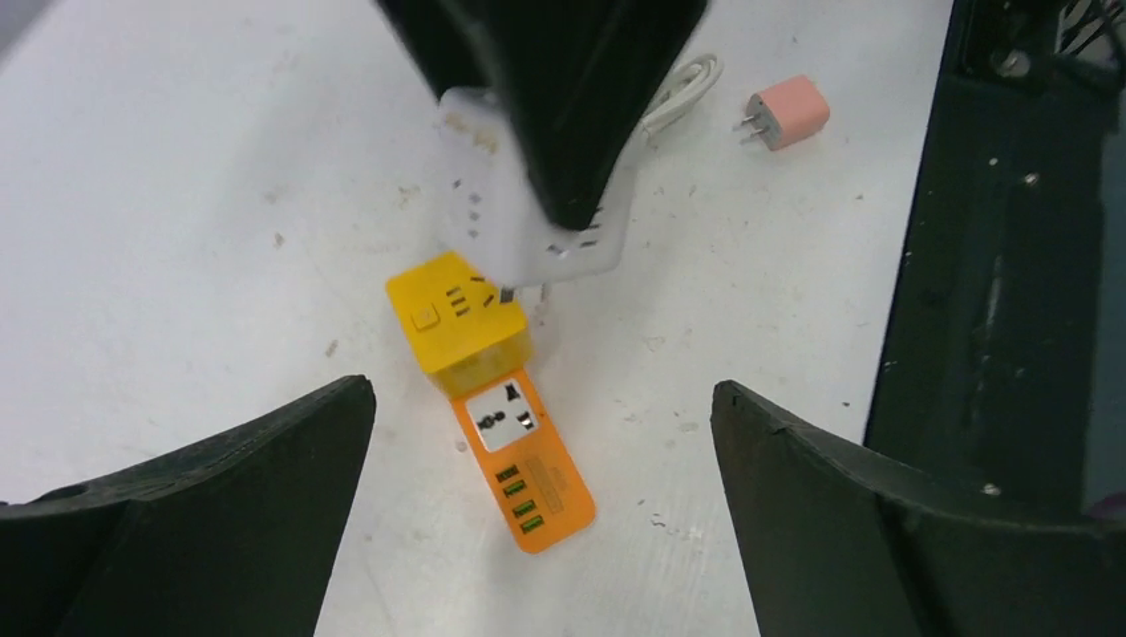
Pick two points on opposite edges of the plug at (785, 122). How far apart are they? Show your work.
Physical size ≈ 4.4 cm
Opposite edges: (770, 88), (794, 142)
Size in pixels = √((794 − 770)² + (142 − 88)²) = 59 px
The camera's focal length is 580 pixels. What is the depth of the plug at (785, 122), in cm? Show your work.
Distance = focal length × physical size ÷ size in pixels = 580 × 4.4 ÷ 59 = 43.3 cm
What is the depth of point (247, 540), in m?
0.091
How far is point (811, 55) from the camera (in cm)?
46.4
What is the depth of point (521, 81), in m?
0.145
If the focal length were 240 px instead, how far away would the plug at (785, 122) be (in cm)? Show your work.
Distance = focal length × physical size ÷ size in pixels = 240 × 4.4 ÷ 59 = 17.9 cm
